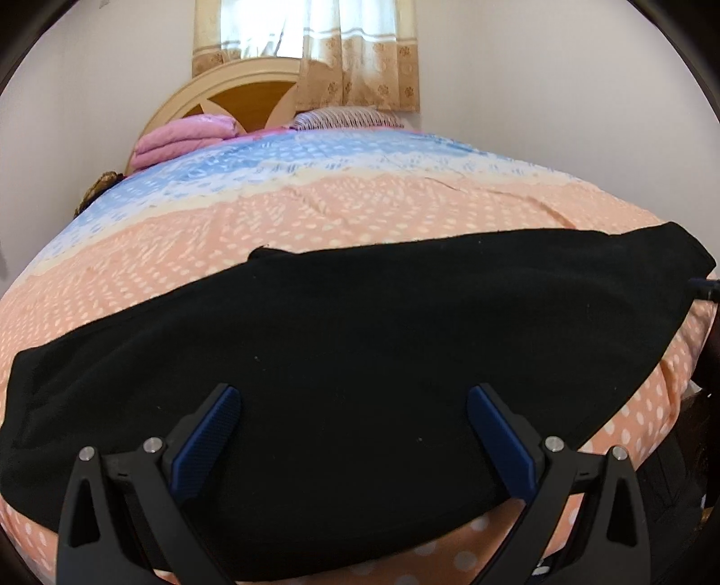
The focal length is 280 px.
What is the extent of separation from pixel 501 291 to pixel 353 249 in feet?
0.293

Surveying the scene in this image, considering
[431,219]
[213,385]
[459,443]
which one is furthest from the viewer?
[431,219]

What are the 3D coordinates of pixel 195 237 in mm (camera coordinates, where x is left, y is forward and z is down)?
(171, 261, -76)

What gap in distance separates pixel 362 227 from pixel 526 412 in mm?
181

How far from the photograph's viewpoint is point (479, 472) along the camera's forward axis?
0.258ft

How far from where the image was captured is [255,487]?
0.255 feet

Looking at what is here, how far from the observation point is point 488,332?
122 mm

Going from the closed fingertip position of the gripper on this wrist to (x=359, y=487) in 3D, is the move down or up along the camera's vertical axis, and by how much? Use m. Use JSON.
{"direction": "down", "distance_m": 0.027}

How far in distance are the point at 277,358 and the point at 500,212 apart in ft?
0.876

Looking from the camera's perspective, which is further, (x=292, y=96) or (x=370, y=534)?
(x=292, y=96)

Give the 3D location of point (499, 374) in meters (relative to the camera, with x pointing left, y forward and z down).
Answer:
(-0.066, 0.108, 0.030)

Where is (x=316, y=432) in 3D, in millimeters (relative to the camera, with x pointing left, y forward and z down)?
(13, 94, 47)

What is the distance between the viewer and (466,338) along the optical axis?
0.396 feet

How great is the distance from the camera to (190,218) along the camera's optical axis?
0.307 metres

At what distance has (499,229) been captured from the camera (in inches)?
8.55

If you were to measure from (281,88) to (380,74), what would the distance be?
25.74 inches

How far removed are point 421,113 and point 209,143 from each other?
57.46 inches

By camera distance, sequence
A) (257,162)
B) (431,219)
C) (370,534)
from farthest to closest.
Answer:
(257,162), (431,219), (370,534)

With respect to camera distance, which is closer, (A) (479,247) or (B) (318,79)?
(A) (479,247)

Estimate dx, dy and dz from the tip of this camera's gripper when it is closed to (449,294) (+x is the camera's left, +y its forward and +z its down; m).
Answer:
(-0.051, 0.006, -0.041)

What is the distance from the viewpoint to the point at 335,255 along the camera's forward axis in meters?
0.155

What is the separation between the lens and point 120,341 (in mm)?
122

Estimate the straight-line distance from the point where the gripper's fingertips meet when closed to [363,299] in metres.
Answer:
0.039

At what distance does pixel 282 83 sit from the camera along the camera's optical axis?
123.1 centimetres

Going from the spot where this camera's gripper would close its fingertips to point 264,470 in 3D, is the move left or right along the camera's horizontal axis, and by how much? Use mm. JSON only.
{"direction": "left", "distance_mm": 31}

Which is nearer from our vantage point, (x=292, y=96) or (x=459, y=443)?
(x=459, y=443)

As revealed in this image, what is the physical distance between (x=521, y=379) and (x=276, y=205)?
29.9cm
